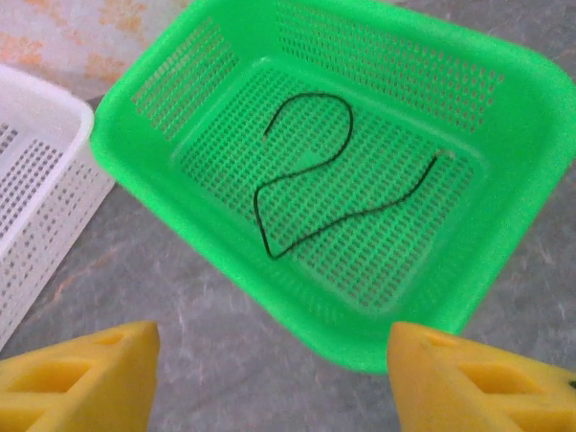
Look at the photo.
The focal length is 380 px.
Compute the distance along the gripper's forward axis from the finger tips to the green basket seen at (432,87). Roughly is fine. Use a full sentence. Depth-wise, along the approach, the green basket seen at (432,87) lies in front of the fingers by 28 centimetres.
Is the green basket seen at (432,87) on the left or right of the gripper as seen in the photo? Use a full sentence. The side of the gripper that the green basket seen at (432,87) is on is the right.
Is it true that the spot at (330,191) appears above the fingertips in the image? Yes.
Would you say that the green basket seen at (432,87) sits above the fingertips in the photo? Yes.
